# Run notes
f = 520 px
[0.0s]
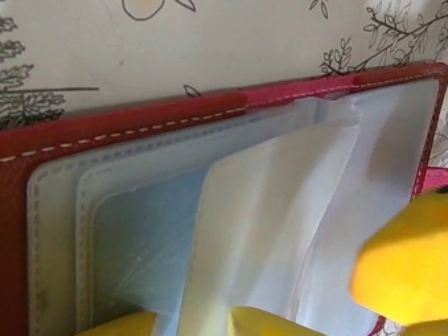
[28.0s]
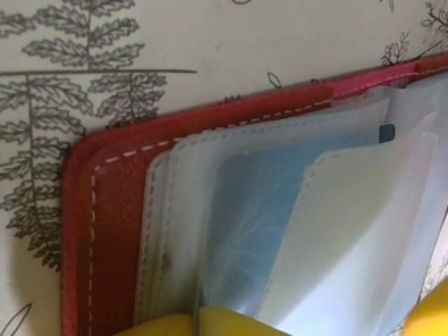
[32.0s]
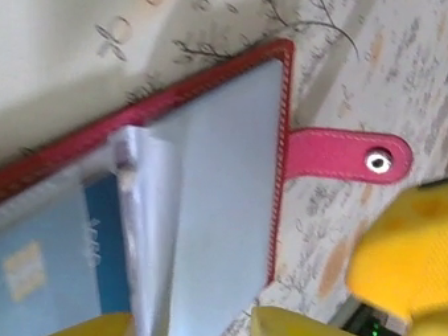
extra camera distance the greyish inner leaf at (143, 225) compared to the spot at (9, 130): 3 centimeters
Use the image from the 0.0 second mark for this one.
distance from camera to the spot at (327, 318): 16 centimeters
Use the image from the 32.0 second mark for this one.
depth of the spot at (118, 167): 12 centimeters
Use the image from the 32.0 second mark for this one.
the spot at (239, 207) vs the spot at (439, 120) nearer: The spot at (239, 207)
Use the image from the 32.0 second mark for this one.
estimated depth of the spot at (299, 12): 18 centimeters
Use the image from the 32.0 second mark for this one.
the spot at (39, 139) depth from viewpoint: 10 centimeters
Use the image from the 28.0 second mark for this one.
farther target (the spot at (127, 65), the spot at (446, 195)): The spot at (446, 195)
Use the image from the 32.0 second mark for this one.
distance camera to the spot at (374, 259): 14 centimeters
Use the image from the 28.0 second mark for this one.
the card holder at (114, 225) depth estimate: 7 centimeters
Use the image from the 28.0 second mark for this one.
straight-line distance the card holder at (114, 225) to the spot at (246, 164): 3 centimeters
